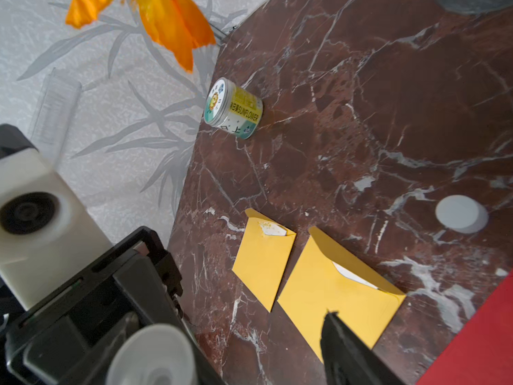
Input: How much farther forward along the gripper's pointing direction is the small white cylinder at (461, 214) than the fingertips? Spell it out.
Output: Three inches
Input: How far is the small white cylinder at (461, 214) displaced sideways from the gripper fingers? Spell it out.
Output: Right: seven inches
